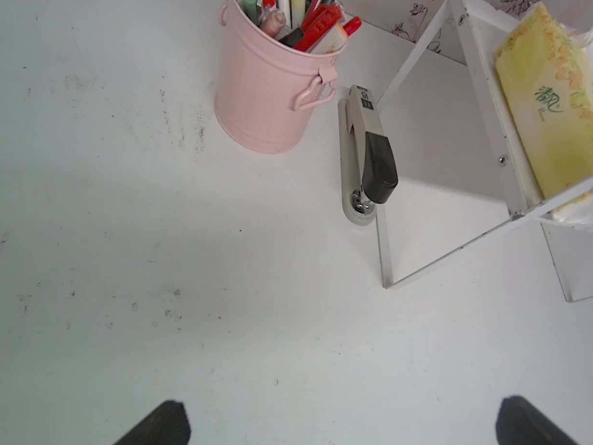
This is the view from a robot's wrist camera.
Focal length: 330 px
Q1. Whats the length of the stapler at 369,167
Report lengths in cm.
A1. 14.3

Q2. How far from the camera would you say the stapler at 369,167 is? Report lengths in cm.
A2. 30.5

